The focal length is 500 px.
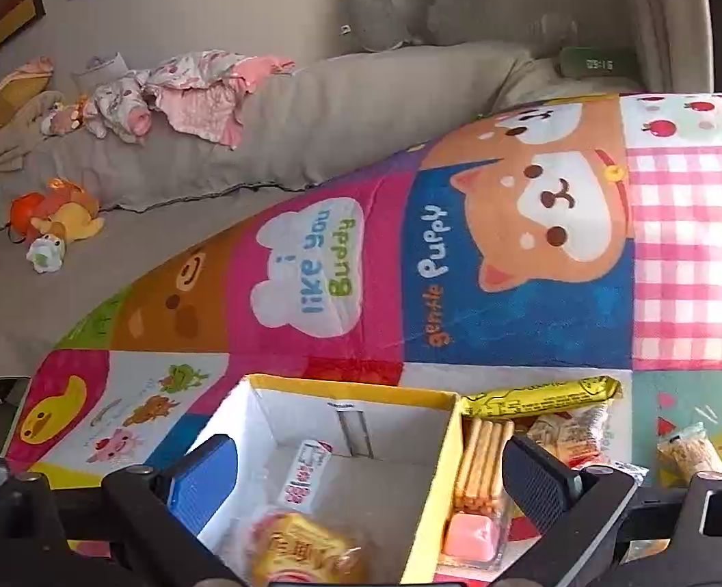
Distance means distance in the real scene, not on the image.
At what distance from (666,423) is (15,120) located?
6.974ft

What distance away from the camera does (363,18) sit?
1.054m

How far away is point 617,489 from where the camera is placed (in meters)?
0.079

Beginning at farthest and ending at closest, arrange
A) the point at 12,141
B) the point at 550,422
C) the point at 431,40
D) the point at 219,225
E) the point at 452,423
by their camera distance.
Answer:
the point at 12,141 > the point at 219,225 > the point at 431,40 > the point at 550,422 > the point at 452,423

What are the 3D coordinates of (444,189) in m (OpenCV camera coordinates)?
(0.074, -0.093, 0.446)

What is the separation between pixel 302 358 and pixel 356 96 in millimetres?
715

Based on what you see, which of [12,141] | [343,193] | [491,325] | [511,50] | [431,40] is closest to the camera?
[491,325]

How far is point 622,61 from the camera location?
0.775m

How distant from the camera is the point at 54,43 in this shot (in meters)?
1.534

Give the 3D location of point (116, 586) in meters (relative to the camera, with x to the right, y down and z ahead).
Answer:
(-0.031, 0.037, 0.052)

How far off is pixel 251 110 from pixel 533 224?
0.918m

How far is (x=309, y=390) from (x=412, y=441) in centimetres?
7.9

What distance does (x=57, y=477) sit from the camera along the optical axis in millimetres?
427

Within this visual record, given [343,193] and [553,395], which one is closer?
[553,395]

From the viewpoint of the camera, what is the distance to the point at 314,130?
3.553 feet

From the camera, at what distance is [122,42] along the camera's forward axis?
141.8 centimetres

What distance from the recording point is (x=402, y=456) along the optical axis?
1.151ft

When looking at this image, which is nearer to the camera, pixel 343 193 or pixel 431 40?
pixel 343 193

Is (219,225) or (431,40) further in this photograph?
(219,225)

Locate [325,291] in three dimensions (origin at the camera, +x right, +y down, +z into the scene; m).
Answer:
(-0.033, -0.002, 0.480)

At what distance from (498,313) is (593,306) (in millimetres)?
80

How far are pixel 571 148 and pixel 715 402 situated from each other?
0.799ft

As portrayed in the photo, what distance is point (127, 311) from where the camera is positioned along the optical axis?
606 millimetres
